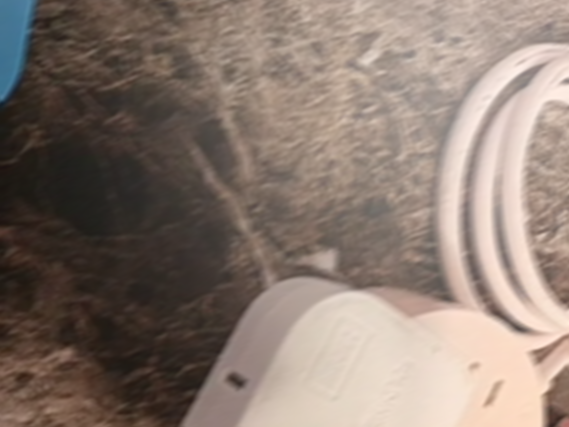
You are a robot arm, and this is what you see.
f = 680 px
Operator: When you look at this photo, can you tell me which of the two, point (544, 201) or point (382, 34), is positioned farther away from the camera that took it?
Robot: point (544, 201)
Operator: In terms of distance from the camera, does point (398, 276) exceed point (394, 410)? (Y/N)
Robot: Y.
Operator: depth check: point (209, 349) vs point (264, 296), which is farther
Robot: point (209, 349)
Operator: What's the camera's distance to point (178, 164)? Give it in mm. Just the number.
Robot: 149
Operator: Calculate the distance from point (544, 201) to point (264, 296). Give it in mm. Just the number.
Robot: 137
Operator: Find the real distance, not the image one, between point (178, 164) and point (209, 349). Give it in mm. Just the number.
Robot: 44
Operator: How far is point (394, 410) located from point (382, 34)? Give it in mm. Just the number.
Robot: 99
